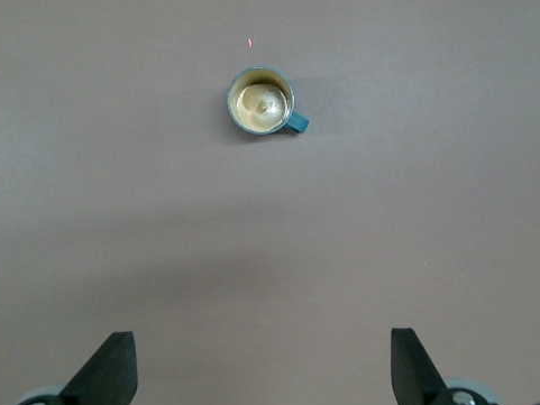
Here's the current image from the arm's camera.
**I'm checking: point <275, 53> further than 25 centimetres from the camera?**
Yes.

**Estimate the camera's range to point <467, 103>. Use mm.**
It's about 611 millimetres away.

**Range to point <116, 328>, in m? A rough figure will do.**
It's roughly 0.66 metres from the lens.

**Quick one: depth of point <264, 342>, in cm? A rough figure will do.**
Maybe 66 centimetres.

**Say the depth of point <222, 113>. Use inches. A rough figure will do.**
24 inches or so.

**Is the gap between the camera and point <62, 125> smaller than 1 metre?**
Yes.

